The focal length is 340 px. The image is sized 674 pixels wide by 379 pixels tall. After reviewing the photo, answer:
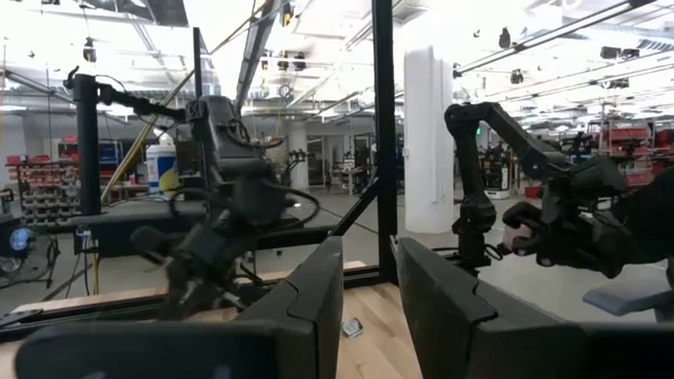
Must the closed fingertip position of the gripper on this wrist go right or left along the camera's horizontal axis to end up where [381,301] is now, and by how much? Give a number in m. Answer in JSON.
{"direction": "right", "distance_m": 0.068}

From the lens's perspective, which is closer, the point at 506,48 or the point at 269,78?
the point at 506,48

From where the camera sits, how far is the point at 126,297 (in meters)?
0.638

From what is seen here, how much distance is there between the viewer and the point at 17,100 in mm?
3413

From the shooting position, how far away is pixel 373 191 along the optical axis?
0.677m

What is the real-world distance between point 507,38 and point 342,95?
2.082 m

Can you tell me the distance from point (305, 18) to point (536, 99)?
3262 mm

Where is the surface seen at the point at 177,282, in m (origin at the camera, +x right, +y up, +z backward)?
(-0.193, -0.107, -0.403)

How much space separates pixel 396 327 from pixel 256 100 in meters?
4.549

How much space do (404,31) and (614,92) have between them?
3.251 m

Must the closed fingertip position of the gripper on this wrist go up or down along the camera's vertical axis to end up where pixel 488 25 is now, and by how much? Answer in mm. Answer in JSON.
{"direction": "up", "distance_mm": 1815}

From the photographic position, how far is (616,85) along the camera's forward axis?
14.654ft

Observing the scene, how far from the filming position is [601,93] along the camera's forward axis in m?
4.520

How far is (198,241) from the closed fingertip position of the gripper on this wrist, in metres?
0.354

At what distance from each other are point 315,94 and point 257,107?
818mm

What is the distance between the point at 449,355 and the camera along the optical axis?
0.069 metres

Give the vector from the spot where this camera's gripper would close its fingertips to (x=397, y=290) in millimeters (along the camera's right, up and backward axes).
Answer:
(106, -178, -580)

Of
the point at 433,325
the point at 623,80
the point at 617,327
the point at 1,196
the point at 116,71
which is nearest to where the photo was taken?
the point at 617,327

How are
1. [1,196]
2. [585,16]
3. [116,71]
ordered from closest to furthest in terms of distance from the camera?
[1,196], [585,16], [116,71]

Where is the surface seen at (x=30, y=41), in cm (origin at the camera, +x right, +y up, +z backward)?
(-304.3, 148.6, -331.8)

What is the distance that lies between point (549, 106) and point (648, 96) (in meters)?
1.203

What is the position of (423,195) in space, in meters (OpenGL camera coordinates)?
(0.832, -0.024, -3.390)

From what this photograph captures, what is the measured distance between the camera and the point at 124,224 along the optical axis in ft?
2.647

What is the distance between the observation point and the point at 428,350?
0.080 meters

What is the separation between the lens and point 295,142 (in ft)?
15.530

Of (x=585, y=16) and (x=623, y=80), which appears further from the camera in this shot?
(x=623, y=80)

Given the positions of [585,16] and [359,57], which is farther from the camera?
[359,57]
